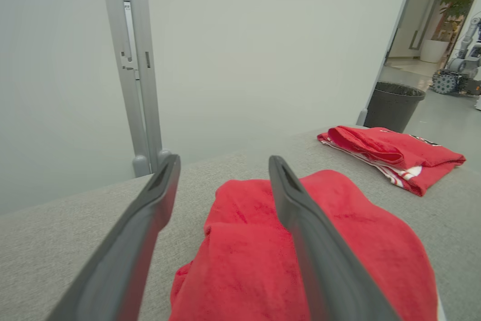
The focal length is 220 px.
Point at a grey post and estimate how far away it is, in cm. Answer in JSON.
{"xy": [140, 86], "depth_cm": 53.4}
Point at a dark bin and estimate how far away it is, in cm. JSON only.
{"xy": [394, 103], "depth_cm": 113.5}
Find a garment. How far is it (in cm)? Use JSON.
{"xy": [239, 249], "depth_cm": 13.5}
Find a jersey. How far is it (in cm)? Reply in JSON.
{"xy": [394, 153], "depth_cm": 35.2}
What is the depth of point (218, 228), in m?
0.15
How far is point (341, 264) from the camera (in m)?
0.06
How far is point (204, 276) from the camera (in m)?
0.13
